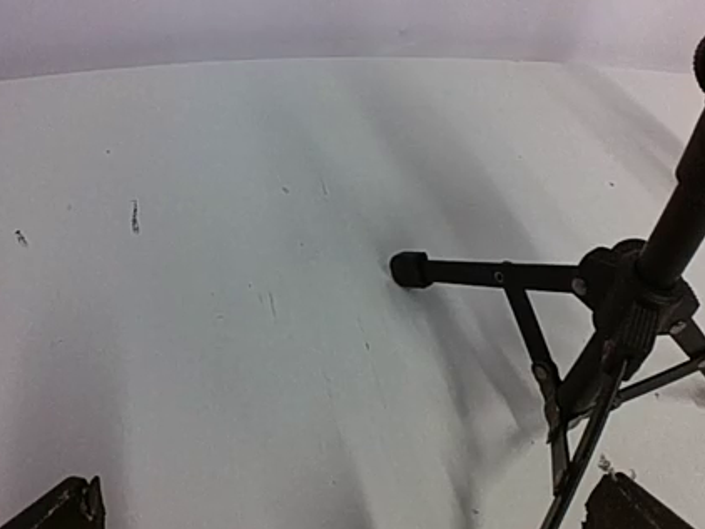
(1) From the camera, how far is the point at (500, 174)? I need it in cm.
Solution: The camera is 34.3 cm from the point at (500, 174).
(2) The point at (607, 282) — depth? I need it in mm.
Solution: Estimated at 166 mm.
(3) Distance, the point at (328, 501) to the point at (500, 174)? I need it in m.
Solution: Close to 0.231 m.
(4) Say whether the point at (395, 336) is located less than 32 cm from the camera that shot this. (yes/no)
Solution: yes
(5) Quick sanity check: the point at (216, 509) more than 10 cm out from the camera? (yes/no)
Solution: yes
